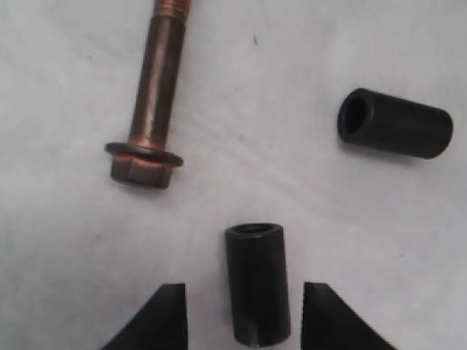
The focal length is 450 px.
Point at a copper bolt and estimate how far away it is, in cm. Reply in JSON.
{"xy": [141, 160], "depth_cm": 12.5}
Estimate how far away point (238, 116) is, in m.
0.149
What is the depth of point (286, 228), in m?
0.161
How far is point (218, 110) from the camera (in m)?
0.146
